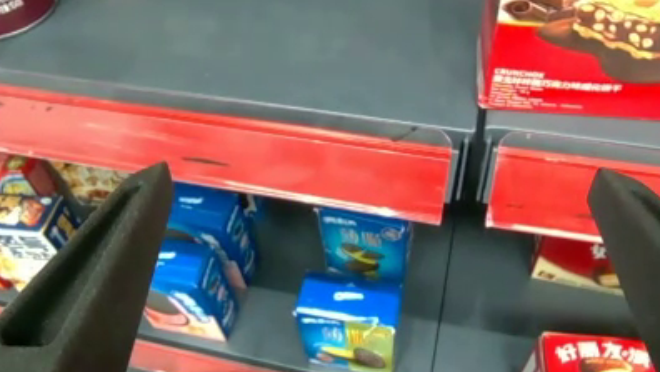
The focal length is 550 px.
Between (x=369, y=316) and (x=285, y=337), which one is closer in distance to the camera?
(x=369, y=316)

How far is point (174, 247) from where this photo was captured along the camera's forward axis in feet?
1.891

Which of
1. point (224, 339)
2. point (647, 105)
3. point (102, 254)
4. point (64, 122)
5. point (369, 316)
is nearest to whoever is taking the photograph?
point (102, 254)

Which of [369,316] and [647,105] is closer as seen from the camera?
[647,105]

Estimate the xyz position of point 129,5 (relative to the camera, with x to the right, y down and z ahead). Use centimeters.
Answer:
(-12.7, -11.4, 35.0)

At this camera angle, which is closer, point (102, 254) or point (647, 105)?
point (102, 254)

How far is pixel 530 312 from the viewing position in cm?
64.3

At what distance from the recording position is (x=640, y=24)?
0.209 m

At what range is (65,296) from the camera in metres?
0.086

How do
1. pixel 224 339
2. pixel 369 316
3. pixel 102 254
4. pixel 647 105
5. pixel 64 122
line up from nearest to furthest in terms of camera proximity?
1. pixel 102 254
2. pixel 647 105
3. pixel 64 122
4. pixel 369 316
5. pixel 224 339

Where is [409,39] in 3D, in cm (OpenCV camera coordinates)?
(4.4, -8.1, 30.2)

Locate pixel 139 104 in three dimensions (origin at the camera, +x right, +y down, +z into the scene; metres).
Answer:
(-0.101, -0.043, 0.294)

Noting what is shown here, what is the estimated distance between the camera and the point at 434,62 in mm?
287

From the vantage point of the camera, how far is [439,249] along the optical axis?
2.335 ft

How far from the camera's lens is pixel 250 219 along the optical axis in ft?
2.178

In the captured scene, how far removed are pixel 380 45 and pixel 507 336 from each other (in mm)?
453

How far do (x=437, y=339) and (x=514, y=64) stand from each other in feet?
1.527

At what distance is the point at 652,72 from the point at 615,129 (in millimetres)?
29

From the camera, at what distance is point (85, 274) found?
0.089m

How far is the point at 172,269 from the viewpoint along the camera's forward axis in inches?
22.22

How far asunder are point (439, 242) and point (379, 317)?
233 mm

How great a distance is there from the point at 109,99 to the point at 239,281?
15.11 inches
